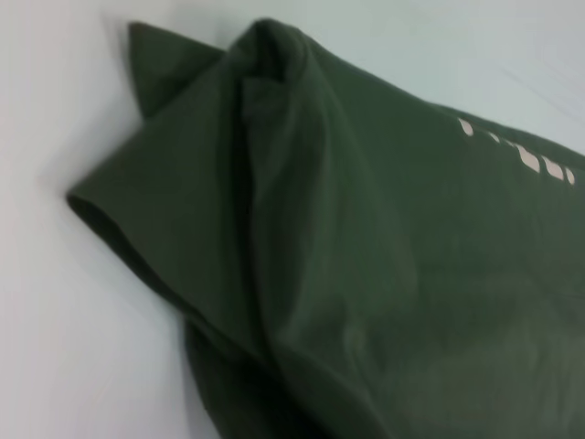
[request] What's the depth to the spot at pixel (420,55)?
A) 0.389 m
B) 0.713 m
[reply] A
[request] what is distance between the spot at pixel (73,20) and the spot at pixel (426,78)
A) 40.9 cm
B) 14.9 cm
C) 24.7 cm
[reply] C
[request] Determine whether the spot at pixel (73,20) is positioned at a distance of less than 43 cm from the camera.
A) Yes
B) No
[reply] A
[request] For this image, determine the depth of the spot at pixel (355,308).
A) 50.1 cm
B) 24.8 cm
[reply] B
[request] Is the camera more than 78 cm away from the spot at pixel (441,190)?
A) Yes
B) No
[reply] B
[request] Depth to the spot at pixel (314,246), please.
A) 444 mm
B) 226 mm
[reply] B
